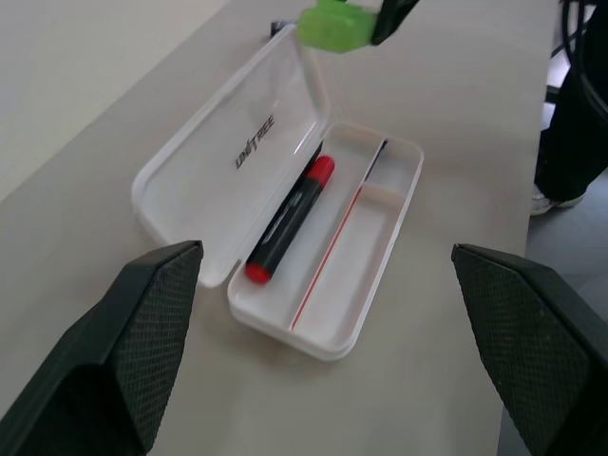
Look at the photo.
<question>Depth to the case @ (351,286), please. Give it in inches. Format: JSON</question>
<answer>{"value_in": 9.8}</answer>
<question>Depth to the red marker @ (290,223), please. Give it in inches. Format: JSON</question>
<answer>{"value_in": 10.4}</answer>
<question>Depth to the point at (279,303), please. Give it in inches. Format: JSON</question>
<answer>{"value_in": 9.5}</answer>
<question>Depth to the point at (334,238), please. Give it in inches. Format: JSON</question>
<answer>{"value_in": 10.6}</answer>
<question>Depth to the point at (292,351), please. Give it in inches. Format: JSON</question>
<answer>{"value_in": 8.8}</answer>
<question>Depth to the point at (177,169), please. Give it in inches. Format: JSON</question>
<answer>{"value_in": 7.4}</answer>
